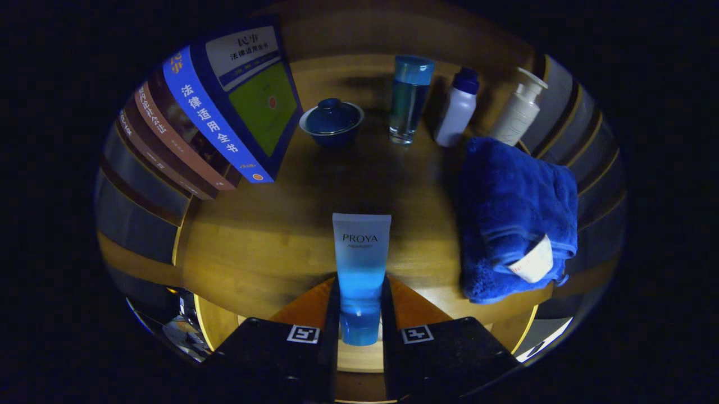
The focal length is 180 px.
Input: The wooden countertop @ (269,241) is how far from the camera?
Options: 17 cm | 37 cm | 8 cm | 80 cm
Output: 17 cm
Input: How big is the depth gap between the spot at pixel (244,242) and the blue-and-white tube @ (361,264)?
Options: 5 cm | 4 cm
Output: 5 cm
Input: What's the range from the camera to the spot at pixel (518,239)?
Options: 4 cm | 9 cm | 6 cm
Output: 9 cm
Input: Work out how far the wooden countertop @ (269,241) is from the blue-and-white tube @ (361,264).
Options: 2 cm | 24 cm | 5 cm | 11 cm
Output: 11 cm
Input: How far away from the viewer does the spot at pixel (450,226) sit?
Options: 18 cm | 33 cm
Output: 18 cm
Input: Is the spot at pixel (332,176) at less than 30 cm from the camera?
Options: Yes | No
Output: Yes
